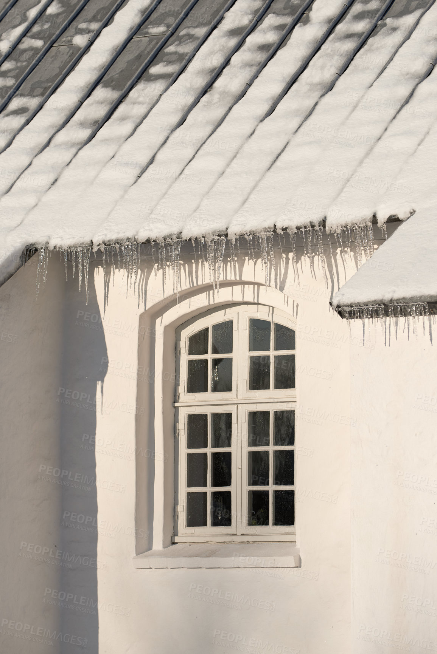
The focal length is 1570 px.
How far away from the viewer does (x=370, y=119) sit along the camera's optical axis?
12.2 metres

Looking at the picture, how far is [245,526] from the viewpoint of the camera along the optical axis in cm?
1313

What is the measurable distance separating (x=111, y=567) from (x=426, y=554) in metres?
4.26

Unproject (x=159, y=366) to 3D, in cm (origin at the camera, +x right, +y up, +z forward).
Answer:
(-52, -34, 1370)

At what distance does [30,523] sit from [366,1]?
5.70 m

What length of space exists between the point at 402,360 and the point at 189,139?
4.12m

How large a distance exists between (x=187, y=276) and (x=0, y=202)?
1788mm

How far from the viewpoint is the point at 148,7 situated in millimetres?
16297

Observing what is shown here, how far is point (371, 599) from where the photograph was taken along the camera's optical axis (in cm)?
982

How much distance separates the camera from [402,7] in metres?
14.1

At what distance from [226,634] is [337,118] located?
4181 mm

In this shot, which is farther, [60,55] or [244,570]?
[60,55]

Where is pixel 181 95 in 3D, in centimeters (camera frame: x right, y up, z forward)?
(-34, 211, 1425)

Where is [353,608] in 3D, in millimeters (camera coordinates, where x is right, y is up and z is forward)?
(867, -1813, 10070)

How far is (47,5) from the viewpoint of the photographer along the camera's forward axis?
687 inches

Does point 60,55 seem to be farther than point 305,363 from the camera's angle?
Yes

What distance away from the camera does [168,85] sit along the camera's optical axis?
1462 cm

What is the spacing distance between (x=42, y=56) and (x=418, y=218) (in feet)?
24.1

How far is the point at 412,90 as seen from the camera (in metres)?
12.5

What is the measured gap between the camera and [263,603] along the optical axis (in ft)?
40.1
